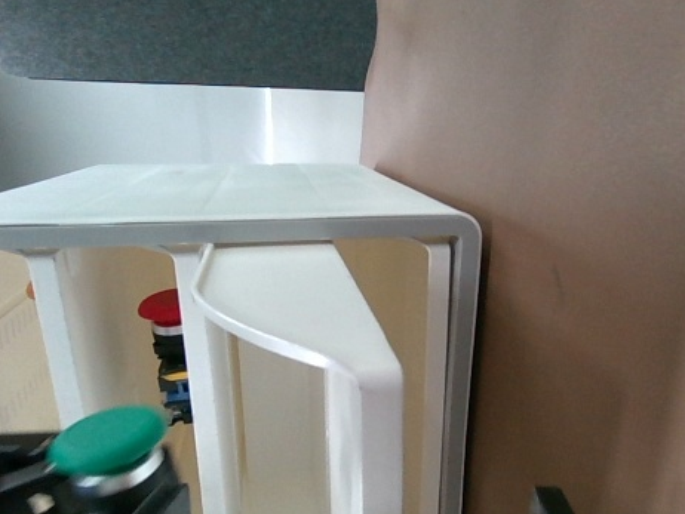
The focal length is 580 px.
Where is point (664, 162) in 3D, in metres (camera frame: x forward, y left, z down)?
(0.167, -0.097, -0.029)

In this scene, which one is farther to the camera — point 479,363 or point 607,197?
point 479,363

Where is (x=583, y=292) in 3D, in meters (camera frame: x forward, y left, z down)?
(0.213, -0.093, 0.014)

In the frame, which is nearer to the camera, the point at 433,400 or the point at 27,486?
the point at 27,486

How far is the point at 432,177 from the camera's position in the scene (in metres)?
0.426

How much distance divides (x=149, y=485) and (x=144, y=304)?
0.475 ft

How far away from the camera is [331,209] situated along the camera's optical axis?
1.022 feet

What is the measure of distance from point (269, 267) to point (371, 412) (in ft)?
0.348

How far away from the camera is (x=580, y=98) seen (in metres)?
0.216

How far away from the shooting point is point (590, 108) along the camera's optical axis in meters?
0.209

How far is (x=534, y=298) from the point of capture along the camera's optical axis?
0.838 ft

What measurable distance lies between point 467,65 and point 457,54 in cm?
2.3

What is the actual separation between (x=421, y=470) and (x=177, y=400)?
0.509 feet

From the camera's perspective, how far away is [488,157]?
31.3 cm

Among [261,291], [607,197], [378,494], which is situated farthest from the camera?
[261,291]

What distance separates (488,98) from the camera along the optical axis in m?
0.312

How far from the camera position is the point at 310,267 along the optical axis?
0.256 meters

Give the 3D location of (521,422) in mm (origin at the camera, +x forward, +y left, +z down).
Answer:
(269, -87, 81)

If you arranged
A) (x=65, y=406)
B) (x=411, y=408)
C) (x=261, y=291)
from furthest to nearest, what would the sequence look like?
(x=411, y=408) → (x=65, y=406) → (x=261, y=291)

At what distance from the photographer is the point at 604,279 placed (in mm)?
199

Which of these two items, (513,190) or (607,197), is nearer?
(607,197)

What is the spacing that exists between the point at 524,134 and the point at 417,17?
234 mm

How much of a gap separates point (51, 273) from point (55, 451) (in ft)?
0.326
